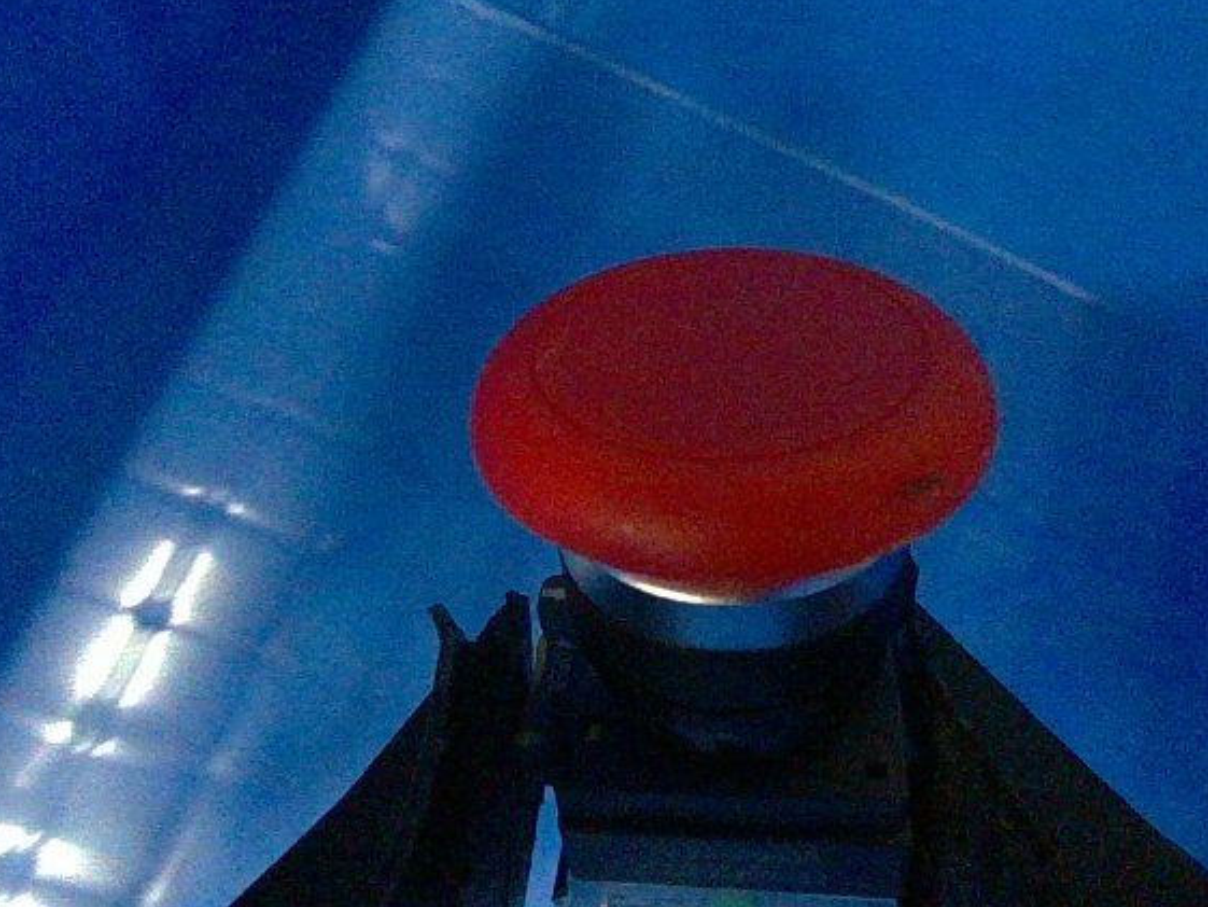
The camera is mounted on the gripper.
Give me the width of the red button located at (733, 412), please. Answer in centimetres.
4.2 cm
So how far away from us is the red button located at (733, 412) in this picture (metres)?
0.065 m
